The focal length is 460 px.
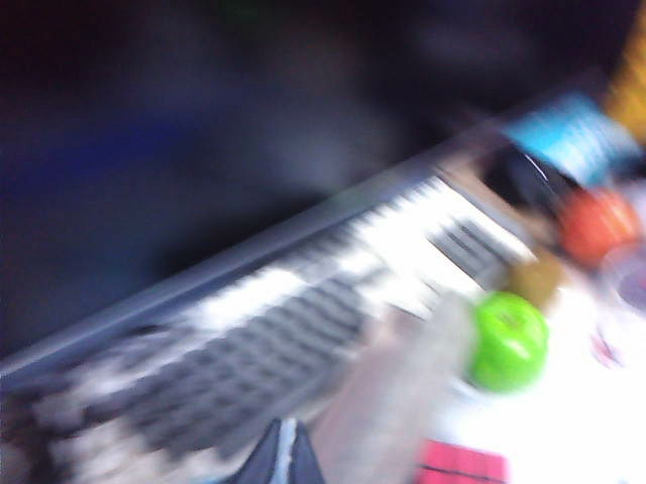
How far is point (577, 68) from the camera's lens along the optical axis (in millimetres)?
414

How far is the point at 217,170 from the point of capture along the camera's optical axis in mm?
220

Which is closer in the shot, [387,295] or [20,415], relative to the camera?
[20,415]

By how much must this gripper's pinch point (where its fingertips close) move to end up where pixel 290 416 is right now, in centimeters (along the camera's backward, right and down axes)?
(-24.7, -2.2, 9.2)

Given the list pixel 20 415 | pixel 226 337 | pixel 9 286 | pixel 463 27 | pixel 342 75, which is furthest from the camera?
pixel 226 337

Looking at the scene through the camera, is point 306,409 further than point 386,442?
Yes

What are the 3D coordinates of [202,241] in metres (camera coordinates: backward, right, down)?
(-0.241, -0.068, -0.001)

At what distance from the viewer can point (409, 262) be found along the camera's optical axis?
457 mm

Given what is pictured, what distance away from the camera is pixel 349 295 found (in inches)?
16.52

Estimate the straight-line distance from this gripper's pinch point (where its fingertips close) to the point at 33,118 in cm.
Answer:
13.8

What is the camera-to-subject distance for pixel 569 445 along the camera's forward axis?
361 mm

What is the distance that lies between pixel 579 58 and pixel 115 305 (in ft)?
1.37

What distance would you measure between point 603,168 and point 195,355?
52.6cm

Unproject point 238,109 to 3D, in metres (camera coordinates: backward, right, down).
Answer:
(-0.207, -0.042, -0.060)

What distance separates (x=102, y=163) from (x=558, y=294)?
0.39 meters

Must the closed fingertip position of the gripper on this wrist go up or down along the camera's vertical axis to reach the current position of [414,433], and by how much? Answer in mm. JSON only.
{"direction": "down", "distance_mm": 76}

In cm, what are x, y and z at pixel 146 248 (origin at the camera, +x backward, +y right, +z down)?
(-22.0, -8.9, 0.3)

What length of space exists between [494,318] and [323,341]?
0.14 m

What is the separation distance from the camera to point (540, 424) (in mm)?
374

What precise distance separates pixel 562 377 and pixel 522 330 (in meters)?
0.08

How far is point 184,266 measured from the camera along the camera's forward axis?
243 mm

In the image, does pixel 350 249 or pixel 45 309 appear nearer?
pixel 45 309

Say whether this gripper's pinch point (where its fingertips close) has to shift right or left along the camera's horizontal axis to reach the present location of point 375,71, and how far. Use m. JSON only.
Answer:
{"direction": "right", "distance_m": 0.033}

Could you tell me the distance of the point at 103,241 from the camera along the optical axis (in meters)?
0.20

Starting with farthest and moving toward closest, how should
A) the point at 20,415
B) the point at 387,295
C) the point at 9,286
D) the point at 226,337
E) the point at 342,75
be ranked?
the point at 387,295
the point at 226,337
the point at 20,415
the point at 342,75
the point at 9,286

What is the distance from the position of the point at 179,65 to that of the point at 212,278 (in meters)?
0.12

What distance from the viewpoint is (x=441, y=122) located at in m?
0.32
